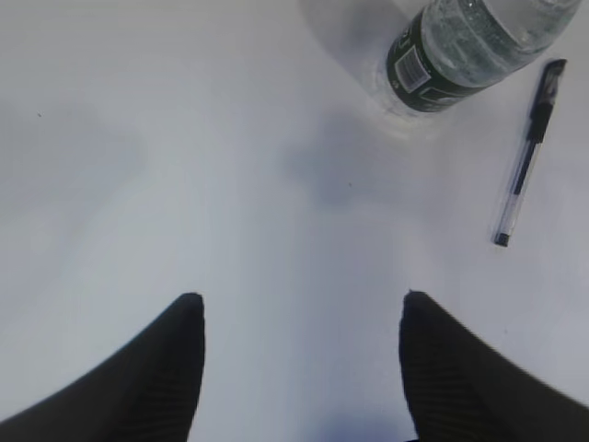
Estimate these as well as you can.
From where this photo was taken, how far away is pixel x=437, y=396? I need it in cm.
About 9.4 centimeters from the camera.
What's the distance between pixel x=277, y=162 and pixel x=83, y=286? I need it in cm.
I get 14.7 centimeters.
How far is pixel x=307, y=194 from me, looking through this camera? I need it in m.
About 0.312 meters from the camera.
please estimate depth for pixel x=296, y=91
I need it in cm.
31.4 centimeters.
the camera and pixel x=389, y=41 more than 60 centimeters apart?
no
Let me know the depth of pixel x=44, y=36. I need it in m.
About 0.288 meters from the camera.
